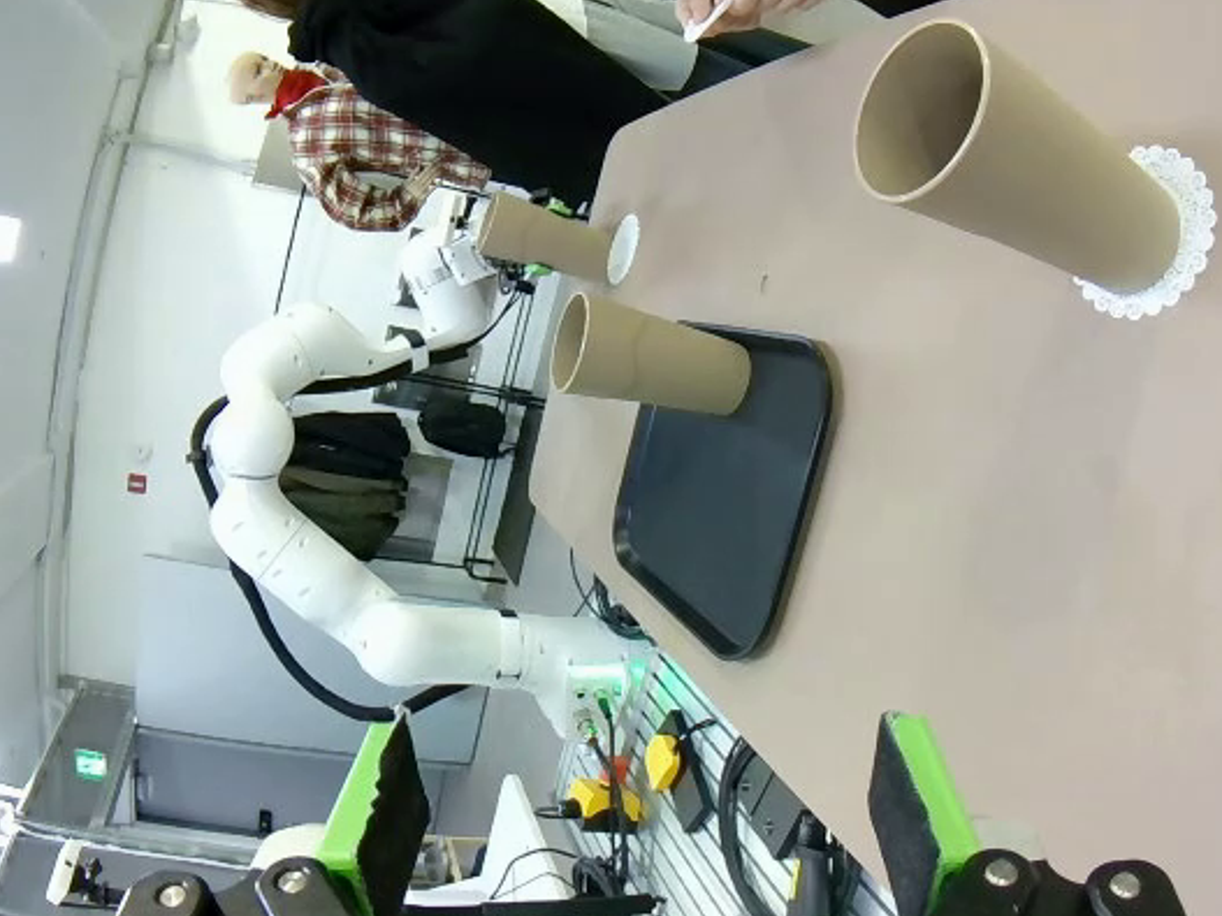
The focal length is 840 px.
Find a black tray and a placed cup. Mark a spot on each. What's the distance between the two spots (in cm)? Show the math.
Black tray: at (717, 488), depth ~ 74.5 cm
Placed cup: at (624, 353), depth ~ 66.0 cm
Difference in the image plane ~ 13.3 cm
Depth difference = 74.5 - 66.0 = 8.5 cm
Straight-line distance = sqrt(difference in the image plane**2 + depth difference**2) = sqrt(13.3**2 + 8.5**2) = 15.8 cm
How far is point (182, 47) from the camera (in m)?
3.51
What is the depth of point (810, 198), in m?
0.67
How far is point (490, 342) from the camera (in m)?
4.43
